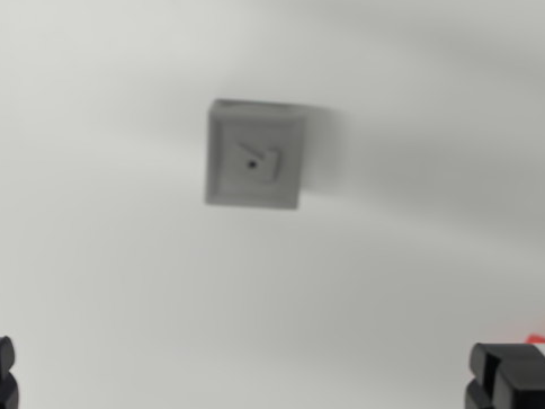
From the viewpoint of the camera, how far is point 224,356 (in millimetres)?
414

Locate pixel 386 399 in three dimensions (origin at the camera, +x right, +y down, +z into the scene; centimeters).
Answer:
(8.4, 14.4, 42.7)

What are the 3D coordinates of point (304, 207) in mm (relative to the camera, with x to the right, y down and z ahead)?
(22, 2, 384)

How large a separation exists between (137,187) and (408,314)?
8.20 inches

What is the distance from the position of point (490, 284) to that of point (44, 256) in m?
0.309

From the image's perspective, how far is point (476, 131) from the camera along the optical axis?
372 mm

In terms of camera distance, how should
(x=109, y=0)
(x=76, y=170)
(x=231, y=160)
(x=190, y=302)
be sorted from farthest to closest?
(x=190, y=302)
(x=76, y=170)
(x=109, y=0)
(x=231, y=160)

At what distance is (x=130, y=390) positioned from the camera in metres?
0.420

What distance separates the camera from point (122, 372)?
1.365 ft

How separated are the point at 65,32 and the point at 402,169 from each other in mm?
230

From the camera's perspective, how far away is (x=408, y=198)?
38.4 centimetres

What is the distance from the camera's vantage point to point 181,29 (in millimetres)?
351

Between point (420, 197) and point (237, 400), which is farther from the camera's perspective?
point (237, 400)

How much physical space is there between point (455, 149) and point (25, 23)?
0.282m

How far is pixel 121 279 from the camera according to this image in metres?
0.396

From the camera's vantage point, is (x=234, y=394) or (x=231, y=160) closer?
(x=231, y=160)

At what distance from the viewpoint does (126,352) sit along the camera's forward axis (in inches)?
16.20

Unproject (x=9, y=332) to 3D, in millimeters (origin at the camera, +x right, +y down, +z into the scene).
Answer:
(-189, 92, 405)

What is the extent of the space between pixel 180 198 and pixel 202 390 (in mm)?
148

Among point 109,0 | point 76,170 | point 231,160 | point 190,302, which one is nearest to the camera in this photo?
point 231,160

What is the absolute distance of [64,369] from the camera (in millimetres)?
414

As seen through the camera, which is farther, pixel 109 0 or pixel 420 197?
pixel 420 197

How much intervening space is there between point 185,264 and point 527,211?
23.3cm
